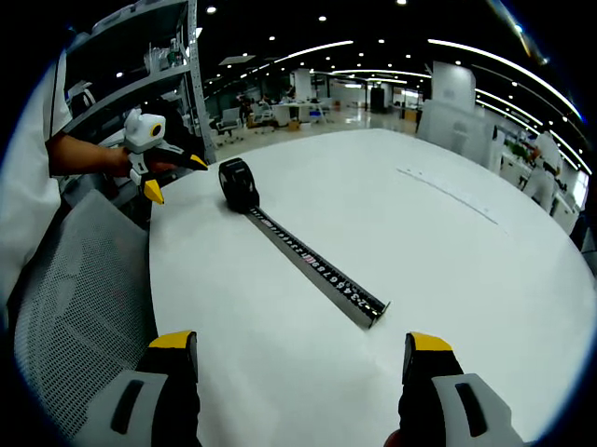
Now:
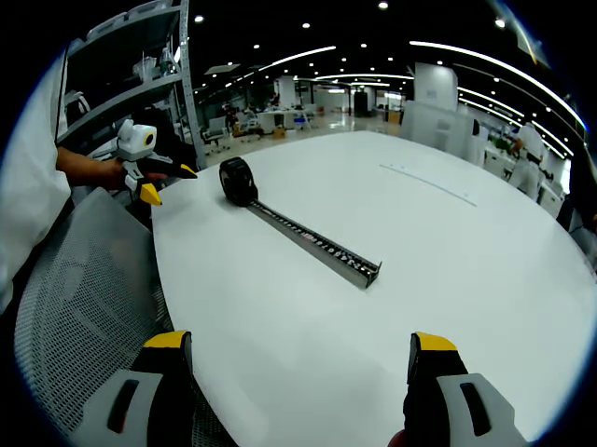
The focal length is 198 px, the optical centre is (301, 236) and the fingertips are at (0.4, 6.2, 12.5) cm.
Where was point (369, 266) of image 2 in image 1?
[375, 304]
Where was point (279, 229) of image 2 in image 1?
[278, 244]
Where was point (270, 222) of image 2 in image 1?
[269, 235]
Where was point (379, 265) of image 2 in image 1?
[386, 305]
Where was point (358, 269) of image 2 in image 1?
[362, 307]
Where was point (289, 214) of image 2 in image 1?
[290, 227]
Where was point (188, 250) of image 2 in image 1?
[184, 256]
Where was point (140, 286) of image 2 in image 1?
[133, 295]
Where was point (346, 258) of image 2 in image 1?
[350, 291]
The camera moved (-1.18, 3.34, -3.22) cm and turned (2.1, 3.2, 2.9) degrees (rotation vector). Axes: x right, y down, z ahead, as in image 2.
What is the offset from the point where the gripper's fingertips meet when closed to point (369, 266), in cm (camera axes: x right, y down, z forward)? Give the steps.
Same point in image 1: (375, 304)
Lens distortion: too large to triangulate
Estimated depth ≈ 20.2 cm
Right of the camera ≈ 7.3 cm
Down from the camera ≈ 3.3 cm
Offset = (right, down, depth) - fingertips = (7.3, 3.3, 20.2) - (0.4, 6.2, 12.5) = (6.9, -2.9, 7.7) cm
Would closing now pinch that exact spot? no
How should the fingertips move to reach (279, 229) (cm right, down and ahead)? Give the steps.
Same point in image 1: (278, 244)
Lens distortion: small
Corrected for the turn = (278, 244) rotated by (-2.1, -3.2, -2.9) degrees = (267, 253)
Shift in y = 253 - 229 = 24 px
Pixels from centre = 253 - 236 = 17 px
Depth = (focal length × move down - pixels from centre × move ahead) / shift = (198 × 3.34 - 17 × (-3.22)) / 24 = (661.32 - (-54.74)) / 24 = 716.06 / 24 = 29.8 cm
Right of the camera = (x - centre x) × depth / focal length = (279 - 301) × 29.8 / 198 = -3.3 cm
Down from the camera = (y - centre y) × depth / focal length = (229 - 236) × 29.8 / 198 = -1.1 cm
Offset = (right, down, depth) - fingertips = (-3.3, -1.1, 29.8) - (0.4, 6.2, 12.5) = (-3.7, -7.3, 17.3) cm
Would closing now pinch that exact spot? no
